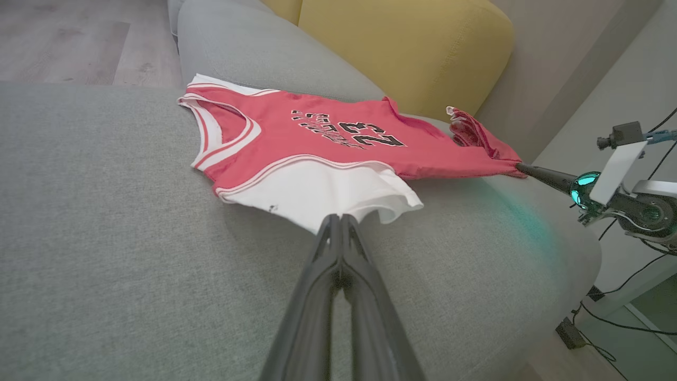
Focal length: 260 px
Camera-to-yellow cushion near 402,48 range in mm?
Looks like 833 millimeters.

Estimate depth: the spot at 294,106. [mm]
Approximately 402 millimeters.

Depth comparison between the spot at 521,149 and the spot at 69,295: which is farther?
It would be the spot at 521,149.

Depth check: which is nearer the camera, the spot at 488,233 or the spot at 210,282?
Closer: the spot at 210,282

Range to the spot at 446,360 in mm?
199 millimeters.

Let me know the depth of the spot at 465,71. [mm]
758 millimeters from the camera.

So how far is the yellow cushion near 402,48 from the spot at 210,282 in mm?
Straight line: 913 millimeters.

